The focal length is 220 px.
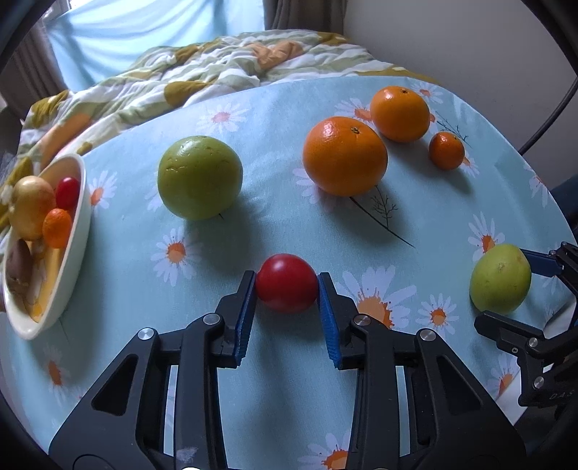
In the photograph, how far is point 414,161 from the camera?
0.577 ft

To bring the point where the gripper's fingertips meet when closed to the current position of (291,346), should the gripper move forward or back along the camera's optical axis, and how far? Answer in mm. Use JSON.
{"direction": "back", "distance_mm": 18}

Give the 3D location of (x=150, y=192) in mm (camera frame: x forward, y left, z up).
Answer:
(161, 115, 24)

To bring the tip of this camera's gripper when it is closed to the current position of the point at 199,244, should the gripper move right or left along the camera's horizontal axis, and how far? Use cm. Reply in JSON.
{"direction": "left", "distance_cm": 5.8}

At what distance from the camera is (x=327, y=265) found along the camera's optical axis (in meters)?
0.14

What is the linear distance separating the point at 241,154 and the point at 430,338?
0.18m

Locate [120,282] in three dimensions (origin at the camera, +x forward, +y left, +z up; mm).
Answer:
(126, 123, -45)

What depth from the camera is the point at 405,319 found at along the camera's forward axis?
0.381 feet

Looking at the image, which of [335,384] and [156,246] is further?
[156,246]

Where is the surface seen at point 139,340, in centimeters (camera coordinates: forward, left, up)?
(5.9, 5.4, -4.3)

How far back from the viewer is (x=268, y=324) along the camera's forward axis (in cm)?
11.8

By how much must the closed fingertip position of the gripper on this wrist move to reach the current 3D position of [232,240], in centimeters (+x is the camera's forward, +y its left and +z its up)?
(1.2, 3.5, 2.2)

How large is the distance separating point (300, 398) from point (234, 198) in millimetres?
129

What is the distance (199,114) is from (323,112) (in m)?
0.13

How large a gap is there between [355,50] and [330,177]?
2.697 ft

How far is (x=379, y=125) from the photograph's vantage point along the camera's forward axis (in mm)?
174

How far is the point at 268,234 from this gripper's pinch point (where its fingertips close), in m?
0.03

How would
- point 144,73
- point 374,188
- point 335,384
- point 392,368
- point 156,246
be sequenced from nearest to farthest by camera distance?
point 392,368, point 335,384, point 156,246, point 374,188, point 144,73

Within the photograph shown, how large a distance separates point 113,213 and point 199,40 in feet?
4.45

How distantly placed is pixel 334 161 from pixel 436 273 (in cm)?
10.7

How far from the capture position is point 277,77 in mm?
599

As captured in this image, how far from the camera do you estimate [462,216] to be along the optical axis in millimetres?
150

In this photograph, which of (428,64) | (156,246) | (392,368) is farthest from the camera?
(428,64)

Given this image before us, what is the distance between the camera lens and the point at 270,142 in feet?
0.60

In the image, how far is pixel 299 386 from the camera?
3.95 inches

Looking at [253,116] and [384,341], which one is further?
[253,116]

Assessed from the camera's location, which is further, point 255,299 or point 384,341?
point 255,299
